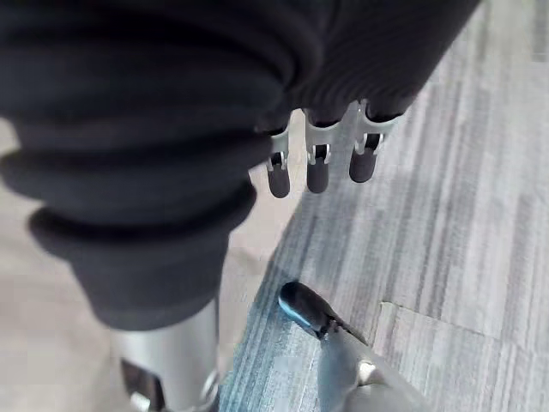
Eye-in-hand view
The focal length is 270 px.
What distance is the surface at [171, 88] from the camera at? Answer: Approximately 1.9 in.
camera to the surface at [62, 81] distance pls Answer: 1.7 in from the camera.
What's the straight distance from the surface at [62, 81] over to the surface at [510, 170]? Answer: I'd say 27.9 in.
